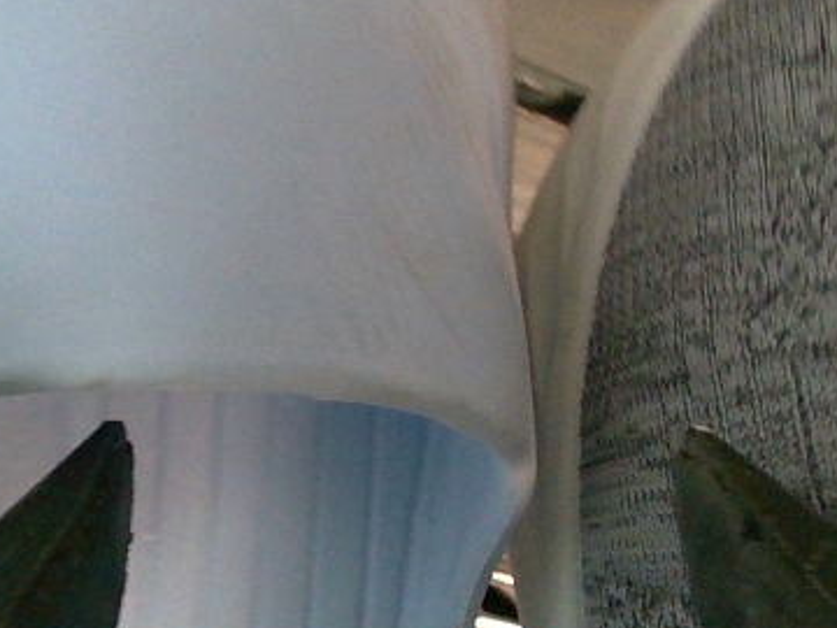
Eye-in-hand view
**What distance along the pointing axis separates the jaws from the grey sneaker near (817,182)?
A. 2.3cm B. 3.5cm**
B

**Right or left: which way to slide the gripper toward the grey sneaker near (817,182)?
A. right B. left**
A

